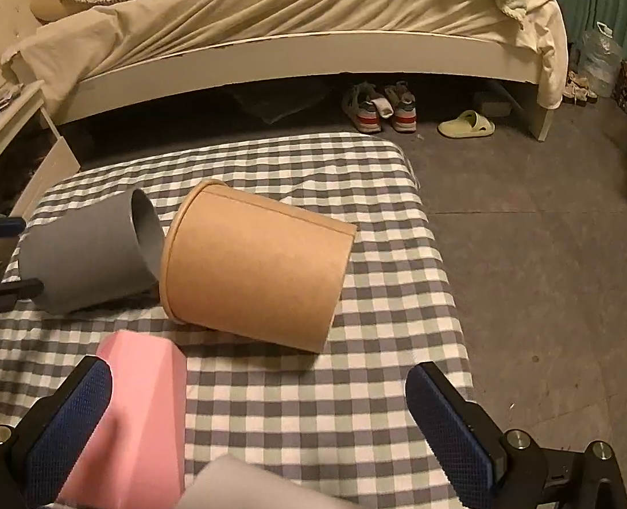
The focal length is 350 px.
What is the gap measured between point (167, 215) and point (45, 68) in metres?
1.063

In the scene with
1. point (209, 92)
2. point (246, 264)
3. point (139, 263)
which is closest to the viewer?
point (246, 264)

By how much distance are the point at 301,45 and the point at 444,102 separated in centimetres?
67.6

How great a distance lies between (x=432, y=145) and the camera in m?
1.136

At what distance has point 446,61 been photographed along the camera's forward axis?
934 millimetres

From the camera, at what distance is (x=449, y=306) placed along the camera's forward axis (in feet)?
0.726

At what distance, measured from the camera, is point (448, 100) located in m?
1.275

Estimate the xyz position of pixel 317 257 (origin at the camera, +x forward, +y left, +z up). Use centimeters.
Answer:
(16.2, -0.2, -0.2)

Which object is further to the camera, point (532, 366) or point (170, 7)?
point (170, 7)

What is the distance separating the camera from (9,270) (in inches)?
9.70

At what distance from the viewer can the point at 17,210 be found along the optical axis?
735 mm

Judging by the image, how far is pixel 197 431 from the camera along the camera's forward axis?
17.8 cm

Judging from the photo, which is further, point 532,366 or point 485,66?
point 485,66

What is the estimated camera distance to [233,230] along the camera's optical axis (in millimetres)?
165

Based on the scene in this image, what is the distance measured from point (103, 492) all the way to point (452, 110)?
1462 millimetres

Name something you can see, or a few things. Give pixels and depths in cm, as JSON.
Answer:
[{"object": "grey cup", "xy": [89, 258], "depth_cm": 18.7}, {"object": "bed", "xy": [290, 17], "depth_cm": 83.5}, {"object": "brown paper cup", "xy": [261, 269], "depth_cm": 16.1}]

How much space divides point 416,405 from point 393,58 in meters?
1.067

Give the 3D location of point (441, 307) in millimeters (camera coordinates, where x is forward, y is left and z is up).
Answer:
(220, -85, -34)
